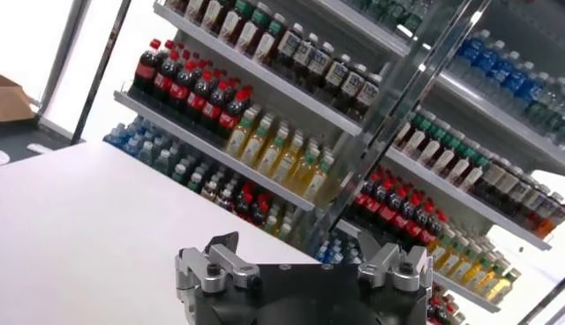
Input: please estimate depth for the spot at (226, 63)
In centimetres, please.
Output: Around 137.0 cm.
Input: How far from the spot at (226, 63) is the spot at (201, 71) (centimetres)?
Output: Best guess: 24.6 cm.
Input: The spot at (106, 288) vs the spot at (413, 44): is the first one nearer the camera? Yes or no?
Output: Yes
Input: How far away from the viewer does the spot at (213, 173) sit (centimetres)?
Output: I'd say 131.4 cm.
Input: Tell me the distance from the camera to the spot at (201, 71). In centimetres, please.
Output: Estimated at 115.8 cm.
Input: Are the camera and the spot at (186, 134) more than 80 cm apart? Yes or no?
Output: Yes
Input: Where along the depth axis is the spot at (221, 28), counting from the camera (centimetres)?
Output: Roughly 107.8 cm from the viewpoint.
